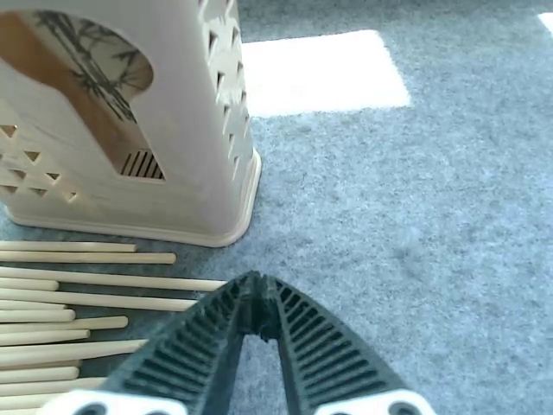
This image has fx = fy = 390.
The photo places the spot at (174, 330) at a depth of 9.5 cm.
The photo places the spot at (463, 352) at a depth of 18.3 cm.
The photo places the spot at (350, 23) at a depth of 32.2 cm.
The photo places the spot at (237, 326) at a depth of 10.8 cm.
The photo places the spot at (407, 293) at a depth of 19.8 cm.
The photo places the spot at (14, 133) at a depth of 15.2 cm.
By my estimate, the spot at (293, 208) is 22.6 cm from the camera.
